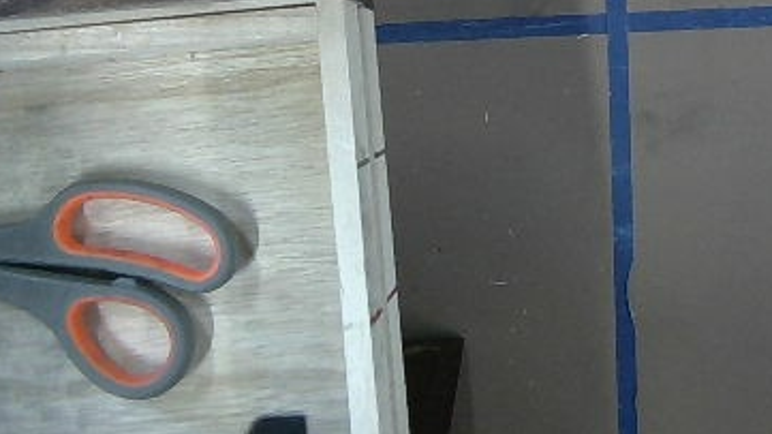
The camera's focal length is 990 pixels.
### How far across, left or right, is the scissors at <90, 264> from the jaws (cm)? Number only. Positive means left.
17.4

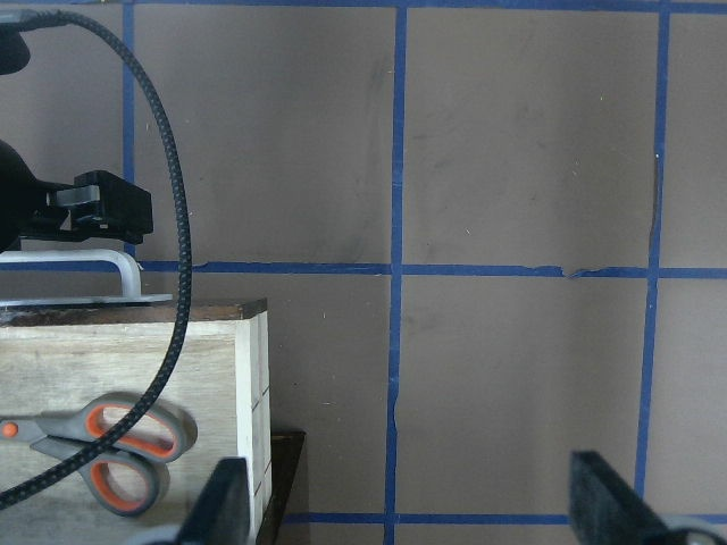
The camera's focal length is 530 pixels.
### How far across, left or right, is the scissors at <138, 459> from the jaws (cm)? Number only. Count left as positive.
17.2

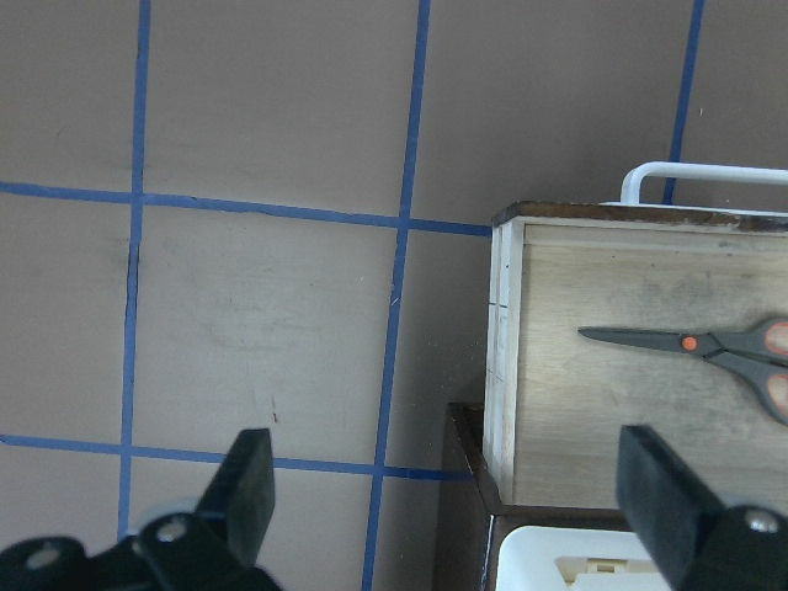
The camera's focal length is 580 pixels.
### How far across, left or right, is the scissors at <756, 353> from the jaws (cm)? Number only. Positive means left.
-23.9

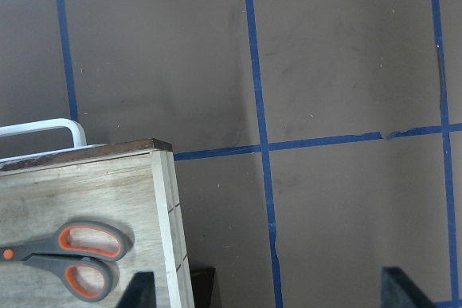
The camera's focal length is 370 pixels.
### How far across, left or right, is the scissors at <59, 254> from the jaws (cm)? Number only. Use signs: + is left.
19.3

